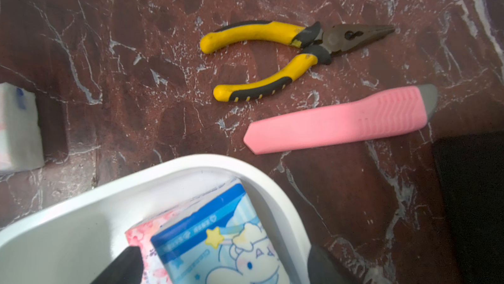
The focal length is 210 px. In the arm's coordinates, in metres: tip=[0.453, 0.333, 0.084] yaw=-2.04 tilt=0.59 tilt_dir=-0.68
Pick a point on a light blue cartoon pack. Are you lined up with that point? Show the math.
Light blue cartoon pack: at (231, 257)
Spot straight below the gripper: (223, 250)
Gap right in the picture ≈ 0.004 m
Gap up in the picture ≈ -0.004 m
Picture right, in the arm's axes = (cos(yaw), sin(yaw)) = (cos(-2.04), sin(-2.04)) = (-0.452, -0.892)
Picture up, in the arm's axes = (-sin(yaw), cos(yaw)) = (0.892, -0.452)
Move = gap right · picture right + gap up · picture up = 0.004 · (-0.452, -0.892) + (-0.004) · (0.892, -0.452) = (-0.005, -0.002) m
New position = tip + move = (0.453, 0.333) + (-0.005, -0.002) = (0.448, 0.331) m
Length of the move = √((-0.005)² + (-0.002)²) = 0.005 m
Lined up (within 0.02 m)? 0.005 < 0.02, so yes
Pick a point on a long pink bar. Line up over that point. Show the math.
Long pink bar: at (340, 120)
Spot straight below the gripper: (223, 250)
Gap right in the picture ≈ 0.095 m
Gap up in the picture ≈ 0.069 m
Picture right, in the arm's axes = (cos(yaw), sin(yaw)) = (cos(-2.04), sin(-2.04)) = (-0.452, -0.892)
Picture up, in the arm's axes = (-sin(yaw), cos(yaw)) = (0.892, -0.452)
Move = gap right · picture right + gap up · picture up = 0.095 · (-0.452, -0.892) + 0.069 · (0.892, -0.452) = (0.019, -0.116) m
New position = tip + move = (0.453, 0.333) + (0.019, -0.116) = (0.472, 0.217) m
Length of the move = √(0.019² + (-0.116)²) = 0.118 m
Lined up before moving (within 0.02 m)? 0.118 ≥ 0.02, so no
